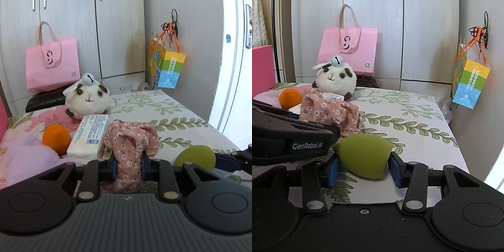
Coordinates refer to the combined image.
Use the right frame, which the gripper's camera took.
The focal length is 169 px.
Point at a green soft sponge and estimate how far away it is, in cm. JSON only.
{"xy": [365, 155], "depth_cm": 12.7}
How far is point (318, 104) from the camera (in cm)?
16.9
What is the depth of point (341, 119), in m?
0.179
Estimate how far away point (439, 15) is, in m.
0.761
